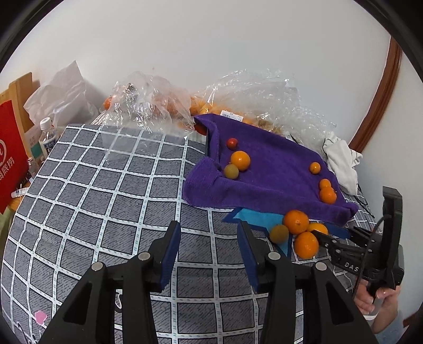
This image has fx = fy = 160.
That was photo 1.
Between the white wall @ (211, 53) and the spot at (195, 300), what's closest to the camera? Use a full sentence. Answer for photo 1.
Between the spot at (195, 300) and the white wall @ (211, 53), the nearer to the camera turns out to be the spot at (195, 300).

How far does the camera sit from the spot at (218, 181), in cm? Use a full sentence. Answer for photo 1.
In camera coordinates, the spot at (218, 181) has a depth of 19.8 cm.

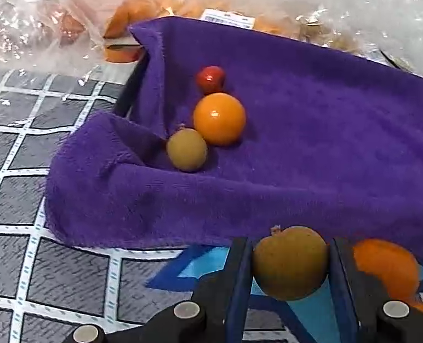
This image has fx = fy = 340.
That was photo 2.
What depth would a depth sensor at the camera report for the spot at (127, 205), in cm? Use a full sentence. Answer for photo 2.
Along the camera's viewing axis, the spot at (127, 205) is 14.9 cm out.

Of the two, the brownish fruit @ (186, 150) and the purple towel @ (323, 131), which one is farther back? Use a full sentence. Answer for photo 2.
Of the brownish fruit @ (186, 150) and the purple towel @ (323, 131), the camera is farther from the purple towel.

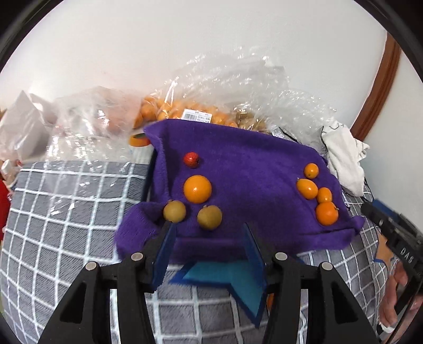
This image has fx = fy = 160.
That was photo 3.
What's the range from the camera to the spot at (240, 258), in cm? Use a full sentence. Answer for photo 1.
Along the camera's viewing axis, the spot at (240, 258) is 17.2 cm out.

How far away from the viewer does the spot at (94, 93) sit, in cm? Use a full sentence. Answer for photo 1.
The camera sees the spot at (94, 93) at a depth of 38.0 cm.

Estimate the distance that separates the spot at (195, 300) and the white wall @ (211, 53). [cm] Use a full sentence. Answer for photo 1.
The actual distance between the spot at (195, 300) and the white wall @ (211, 53) is close to 52.0 cm.

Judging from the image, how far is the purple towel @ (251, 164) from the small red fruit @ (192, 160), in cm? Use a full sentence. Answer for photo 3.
The distance of the purple towel @ (251, 164) from the small red fruit @ (192, 160) is about 10.8 cm.

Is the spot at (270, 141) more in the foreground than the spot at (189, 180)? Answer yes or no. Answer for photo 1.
no

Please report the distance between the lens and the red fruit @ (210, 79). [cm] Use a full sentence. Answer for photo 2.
The z-distance from the camera to the red fruit @ (210, 79) is 24.9 cm.

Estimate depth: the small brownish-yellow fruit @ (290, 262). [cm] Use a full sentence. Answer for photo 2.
Looking through the camera, the small brownish-yellow fruit @ (290, 262) is about 10.4 cm away.

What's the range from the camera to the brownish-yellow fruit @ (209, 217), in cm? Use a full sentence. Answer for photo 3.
Relative to the camera, the brownish-yellow fruit @ (209, 217) sits at a depth of 17.4 cm.

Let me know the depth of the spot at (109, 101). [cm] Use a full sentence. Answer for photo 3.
In camera coordinates, the spot at (109, 101) has a depth of 22.4 cm.

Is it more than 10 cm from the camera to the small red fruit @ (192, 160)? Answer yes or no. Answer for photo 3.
yes

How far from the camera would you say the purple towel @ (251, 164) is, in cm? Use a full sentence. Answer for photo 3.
The purple towel @ (251, 164) appears at a camera distance of 27.4 cm.

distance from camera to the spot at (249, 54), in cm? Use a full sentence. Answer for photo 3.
The camera sees the spot at (249, 54) at a depth of 27.9 cm.

